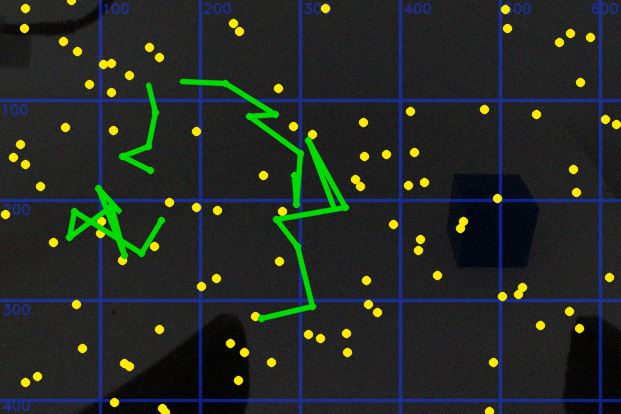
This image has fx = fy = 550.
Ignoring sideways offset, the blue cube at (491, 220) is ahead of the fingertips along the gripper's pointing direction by 25 centimeters.
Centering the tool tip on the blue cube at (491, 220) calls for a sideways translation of 7 centimeters right.
